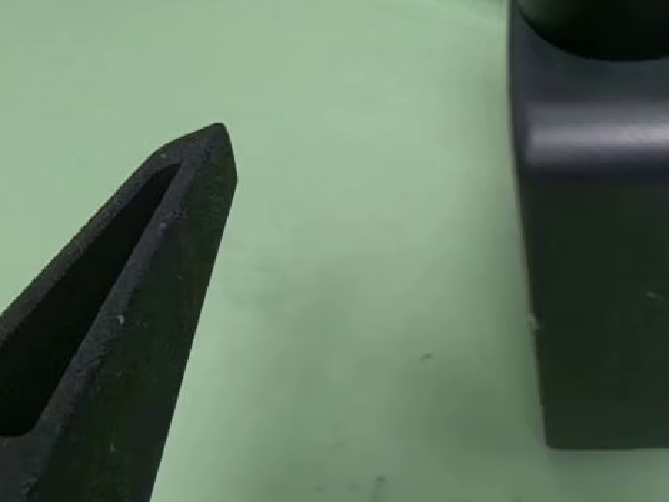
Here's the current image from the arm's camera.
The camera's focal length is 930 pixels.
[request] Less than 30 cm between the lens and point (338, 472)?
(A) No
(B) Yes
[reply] B
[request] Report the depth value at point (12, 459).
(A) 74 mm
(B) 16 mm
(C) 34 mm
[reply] A
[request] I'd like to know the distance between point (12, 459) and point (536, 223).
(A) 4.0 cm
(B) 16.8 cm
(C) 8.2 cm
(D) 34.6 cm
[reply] C
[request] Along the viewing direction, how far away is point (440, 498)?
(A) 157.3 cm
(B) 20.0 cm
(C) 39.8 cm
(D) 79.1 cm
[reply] B
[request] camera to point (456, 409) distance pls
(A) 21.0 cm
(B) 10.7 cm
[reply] A
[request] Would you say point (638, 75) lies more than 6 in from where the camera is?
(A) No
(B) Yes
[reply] A
